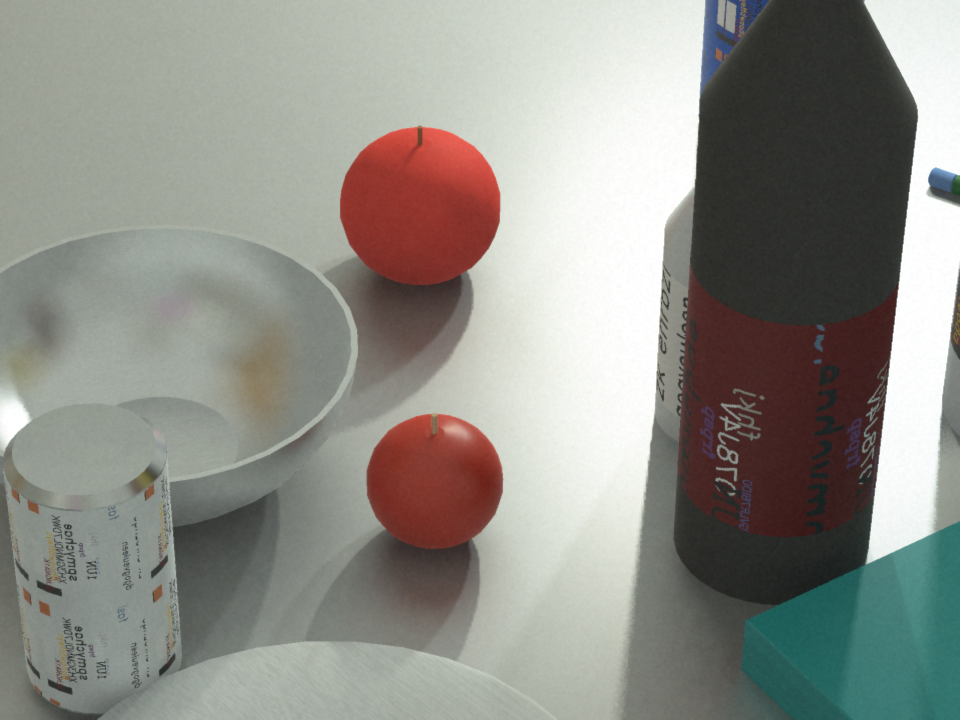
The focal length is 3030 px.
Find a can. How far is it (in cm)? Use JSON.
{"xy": [93, 555], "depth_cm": 121.4}
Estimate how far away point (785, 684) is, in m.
1.27
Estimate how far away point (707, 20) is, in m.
1.58
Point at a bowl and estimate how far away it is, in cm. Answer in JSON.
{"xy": [182, 352], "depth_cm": 144.9}
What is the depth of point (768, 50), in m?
1.19
